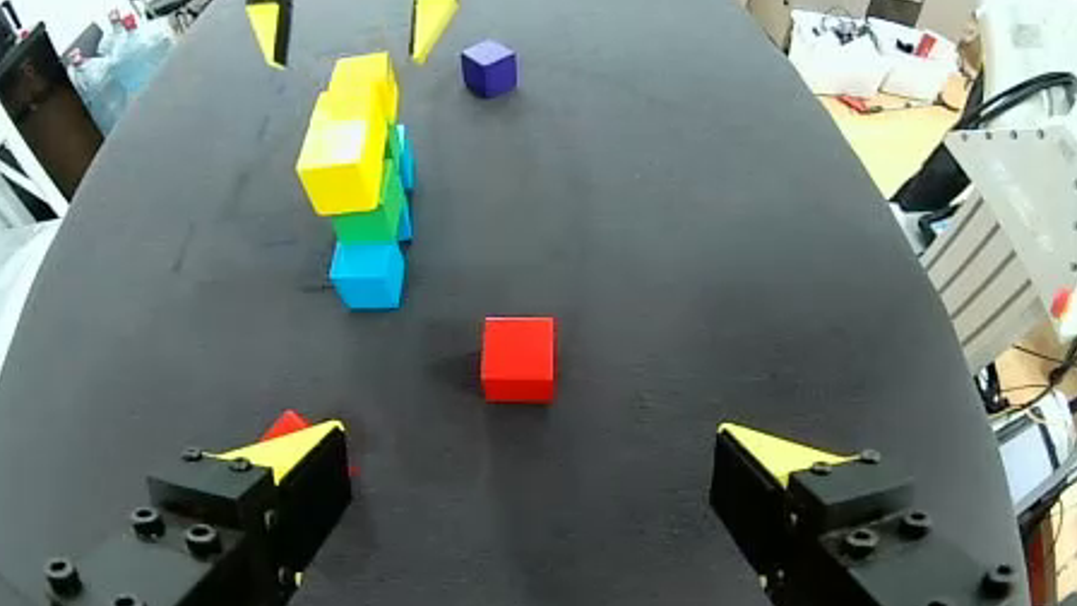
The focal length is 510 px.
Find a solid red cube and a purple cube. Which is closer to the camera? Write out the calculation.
Solid red cube: at (518, 342), depth ~ 22.0 cm
Purple cube: at (486, 61), depth ~ 35.4 cm
Compare the depths: 22.0 < 35.4
Closer to the camera: solid red cube
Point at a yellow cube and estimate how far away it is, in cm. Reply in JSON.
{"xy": [342, 150], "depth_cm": 20.9}
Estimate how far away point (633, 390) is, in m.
0.232
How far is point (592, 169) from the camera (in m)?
0.325
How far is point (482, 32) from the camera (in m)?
0.442
